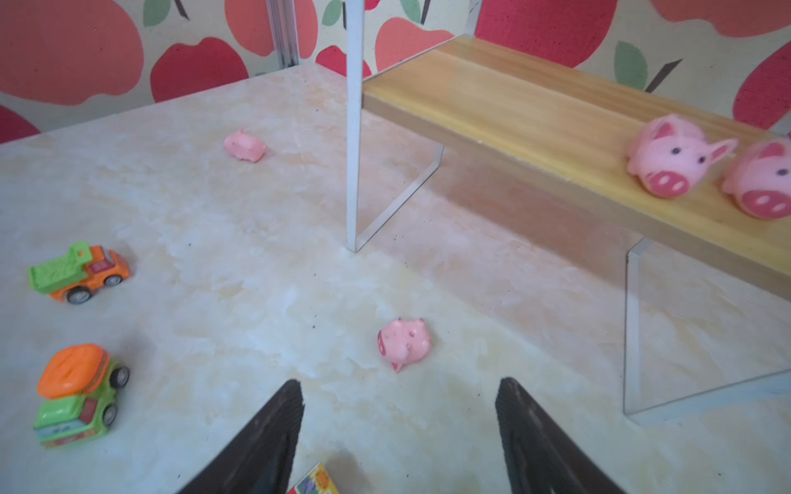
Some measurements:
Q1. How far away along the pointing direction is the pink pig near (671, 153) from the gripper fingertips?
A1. Still 3.0 in.

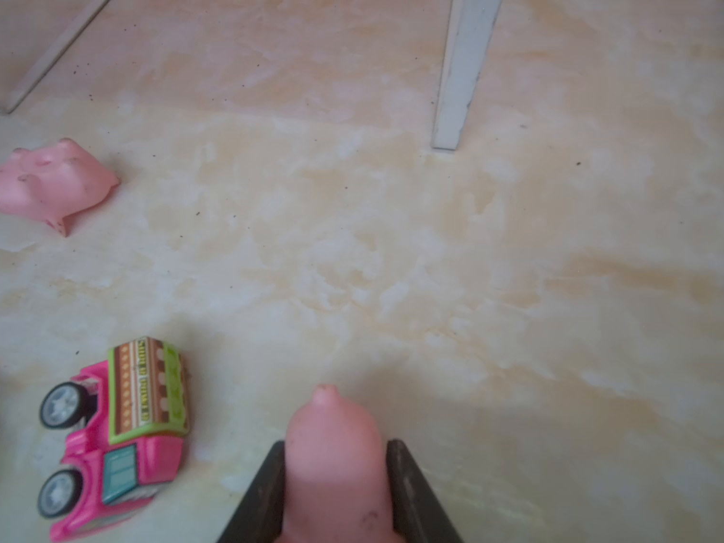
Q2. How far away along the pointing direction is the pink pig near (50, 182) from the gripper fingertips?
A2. Still 3.5 in.

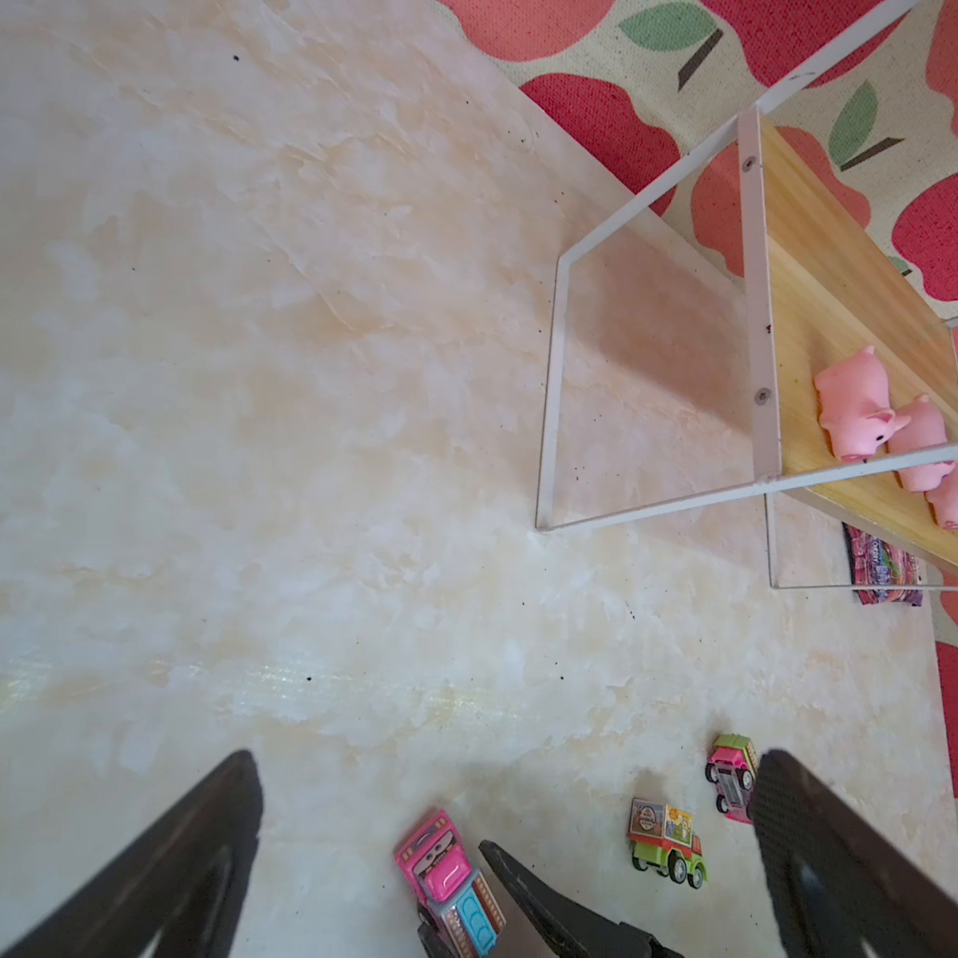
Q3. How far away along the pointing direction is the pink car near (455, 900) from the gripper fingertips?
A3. Still 3.1 in.

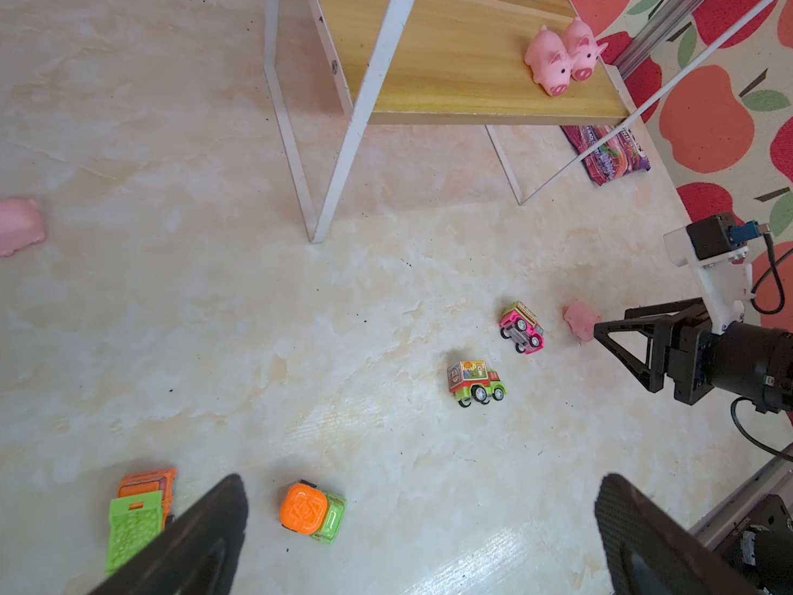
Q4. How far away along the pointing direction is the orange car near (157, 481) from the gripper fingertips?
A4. Still 3.7 in.

